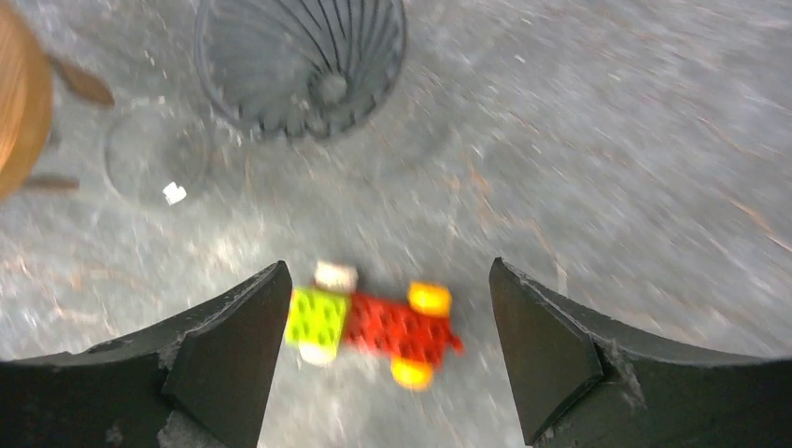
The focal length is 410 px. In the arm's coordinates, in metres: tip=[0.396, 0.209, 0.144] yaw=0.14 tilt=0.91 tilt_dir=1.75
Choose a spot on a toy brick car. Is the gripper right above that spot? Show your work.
Toy brick car: pixel (391, 329)
Spot straight below the gripper: (401, 254)
Error right in the picture ~ -0.005 m
Error up in the picture ~ -0.046 m
Picture right, in the arm's axes = (cos(yaw), sin(yaw)) = (cos(0.14), sin(0.14)) = (0.990, 0.140)
Picture up, in the arm's axes = (-sin(yaw), cos(yaw)) = (-0.140, 0.990)
Move = error right * picture right + error up * picture up = -0.005 * (0.990, 0.140) + (-0.046) * (-0.140, 0.990) = (0.001, -0.046) m
New position = tip + move = (0.396, 0.209) + (0.001, -0.046) = (0.397, 0.163) m
Distance to move = sqrt(0.001**2 + (-0.046)**2) = 0.046 m
Lined up (within 0.02 m)? 0.046 >= 0.02, so no
